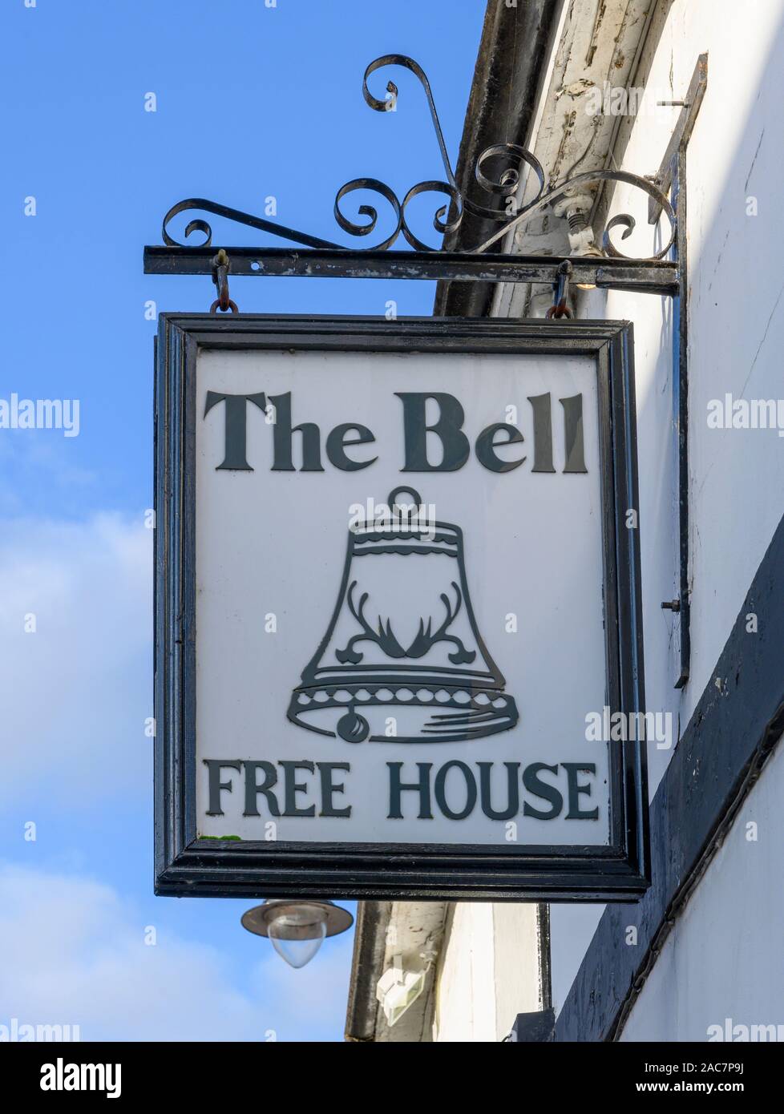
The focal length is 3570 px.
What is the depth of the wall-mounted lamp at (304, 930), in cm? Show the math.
Endpoints: (241, 924), (353, 924)
Real size ≈ 26.8 cm
Size in pixels = 353 - 241 = 112 px
Depth = focal length · real size / size in pixels = 3570 · 26.8 / 112 = 854.2 cm
